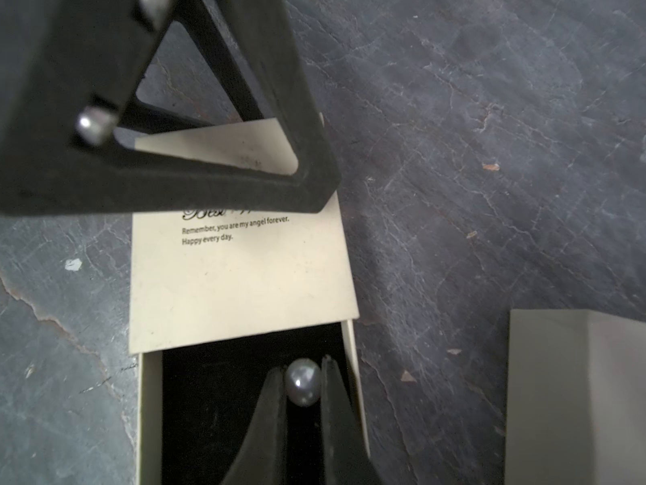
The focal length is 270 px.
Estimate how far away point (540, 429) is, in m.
0.101
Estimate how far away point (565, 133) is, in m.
0.154
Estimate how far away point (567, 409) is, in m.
0.093
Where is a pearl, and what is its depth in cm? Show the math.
Pixel: (303, 382)
Endpoints: (285, 382), (321, 382)
Size in pixels = 321 - 285 = 36 px
Actual size: about 1.1 cm
Distance from the camera = focal length * actual size / size in pixels = 270 * 1.1 / 36 = 8.2 cm
